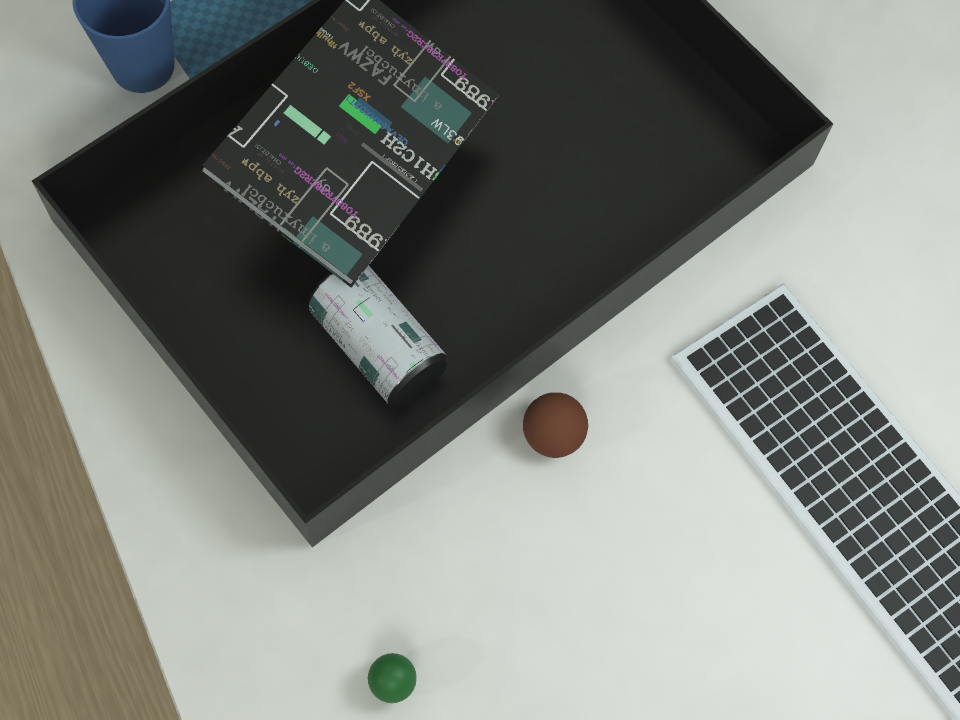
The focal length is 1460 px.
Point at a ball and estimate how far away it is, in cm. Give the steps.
Pixel: (555, 425)
Opposite edges: (555, 392), (555, 457)
Span in pixels = 457 − 392 = 65 px
True span ≈ 5.5 cm
Depth = focal length × true span / span in pixels = 1460 × 5.5 / 65 = 123.5 cm
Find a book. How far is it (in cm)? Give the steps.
Pixel: (350, 136)
Opposite edges: (278, 77), (425, 190)
Span in pixels = √((425 − 278)² + (190 − 77)²) = 185 px
True span ≈ 16.1 cm
Depth = focal length × true span / span in pixels = 1460 × 16.1 / 185 = 127.1 cm
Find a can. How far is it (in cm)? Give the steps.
Pixel: (378, 336)
Opposite edges: (326, 275), (426, 390)
Span in pixels = √((426 − 326)² + (390 − 275)²) = 152 px
True span ≈ 13.3 cm
Depth = focal length × true span / span in pixels = 1460 × 13.3 / 152 = 127.8 cm
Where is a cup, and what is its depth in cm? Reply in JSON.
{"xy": [133, 53], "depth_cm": 133.1}
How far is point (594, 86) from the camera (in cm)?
142.4
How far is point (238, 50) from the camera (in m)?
1.341
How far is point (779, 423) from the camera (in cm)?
128.4
